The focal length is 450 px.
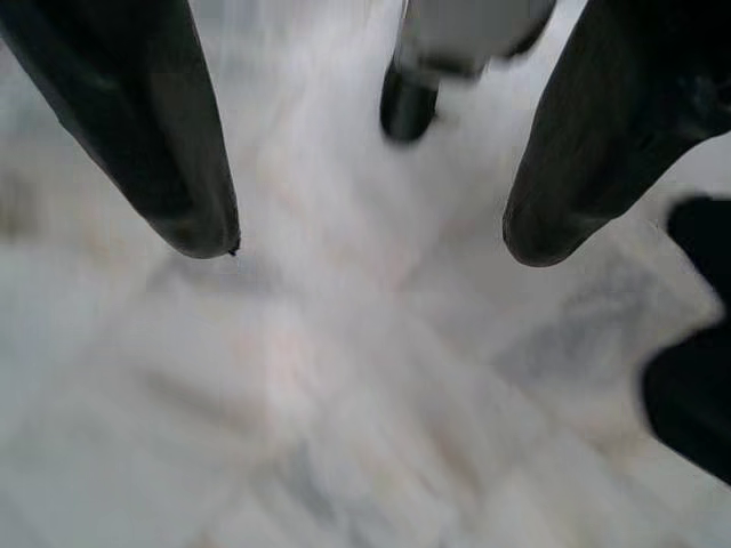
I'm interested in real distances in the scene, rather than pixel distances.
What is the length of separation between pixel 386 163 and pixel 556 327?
333mm

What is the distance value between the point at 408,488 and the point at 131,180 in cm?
68.7

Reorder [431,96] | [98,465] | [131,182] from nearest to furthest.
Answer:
[131,182], [431,96], [98,465]

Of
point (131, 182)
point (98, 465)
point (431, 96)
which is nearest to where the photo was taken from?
point (131, 182)

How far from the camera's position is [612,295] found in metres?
0.638

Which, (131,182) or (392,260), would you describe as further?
(392,260)

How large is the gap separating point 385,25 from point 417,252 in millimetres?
288

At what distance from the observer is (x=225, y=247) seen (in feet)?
0.353

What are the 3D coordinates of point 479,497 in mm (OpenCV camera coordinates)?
(174, 325, 686)

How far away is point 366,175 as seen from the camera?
59.8 cm

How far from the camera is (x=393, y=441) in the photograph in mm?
660

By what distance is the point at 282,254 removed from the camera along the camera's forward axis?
2.029 feet

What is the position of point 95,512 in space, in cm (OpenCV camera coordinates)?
(-48.1, 41.1, 81.0)

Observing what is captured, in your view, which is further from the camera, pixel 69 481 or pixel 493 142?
pixel 69 481

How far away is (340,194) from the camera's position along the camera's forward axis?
0.603 metres

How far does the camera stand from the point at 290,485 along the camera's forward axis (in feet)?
2.229

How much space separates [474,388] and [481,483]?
15.5 cm

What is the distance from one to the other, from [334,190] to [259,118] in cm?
13.2

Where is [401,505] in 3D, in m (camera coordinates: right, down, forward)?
(0.056, 0.332, 0.676)

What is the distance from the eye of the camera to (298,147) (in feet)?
1.944

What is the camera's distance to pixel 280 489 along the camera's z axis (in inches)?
26.90

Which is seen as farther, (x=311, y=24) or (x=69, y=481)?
(x=69, y=481)

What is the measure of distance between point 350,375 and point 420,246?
0.206 meters
